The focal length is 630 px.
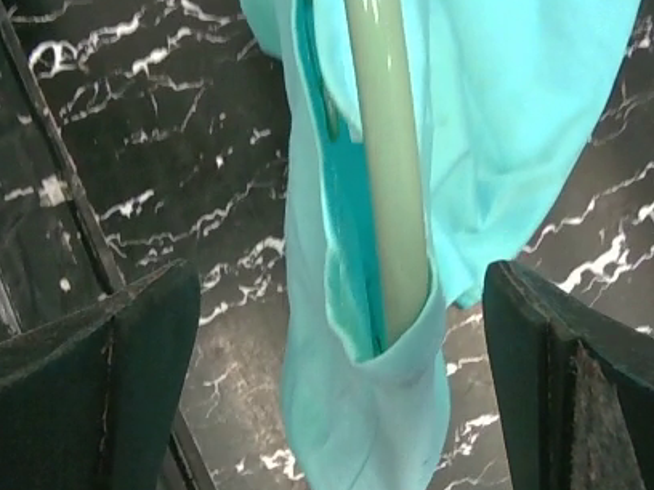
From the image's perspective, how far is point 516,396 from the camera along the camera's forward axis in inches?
4.90

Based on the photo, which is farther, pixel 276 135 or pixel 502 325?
pixel 276 135

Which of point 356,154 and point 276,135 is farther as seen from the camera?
point 276,135

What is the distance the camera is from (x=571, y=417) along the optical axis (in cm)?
9.4

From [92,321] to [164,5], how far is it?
431mm

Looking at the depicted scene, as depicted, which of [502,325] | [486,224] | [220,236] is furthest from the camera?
[220,236]

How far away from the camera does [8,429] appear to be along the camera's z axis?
0.075m

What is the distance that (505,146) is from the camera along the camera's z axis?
42.9cm

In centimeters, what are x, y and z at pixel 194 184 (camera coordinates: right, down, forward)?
(-9.5, -4.4, 46.2)

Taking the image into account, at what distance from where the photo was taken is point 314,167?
193 mm

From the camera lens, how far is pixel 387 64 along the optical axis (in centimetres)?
13.0

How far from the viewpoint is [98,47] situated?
0.482 m

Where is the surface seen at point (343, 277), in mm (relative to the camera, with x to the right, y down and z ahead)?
(5, 9, 182)

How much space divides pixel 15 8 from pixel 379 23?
46.4cm

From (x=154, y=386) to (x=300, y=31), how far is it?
0.361 feet

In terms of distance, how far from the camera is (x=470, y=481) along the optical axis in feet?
1.388

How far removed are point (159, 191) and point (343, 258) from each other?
31.1cm

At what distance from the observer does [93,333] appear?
0.101 metres

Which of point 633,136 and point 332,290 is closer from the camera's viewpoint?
point 332,290

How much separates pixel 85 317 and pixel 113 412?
16 mm

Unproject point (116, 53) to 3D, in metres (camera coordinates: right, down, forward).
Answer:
(-0.159, -0.145, 0.480)

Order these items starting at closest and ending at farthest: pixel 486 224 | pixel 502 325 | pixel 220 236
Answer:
pixel 502 325, pixel 486 224, pixel 220 236

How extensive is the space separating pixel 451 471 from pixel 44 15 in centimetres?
45.0
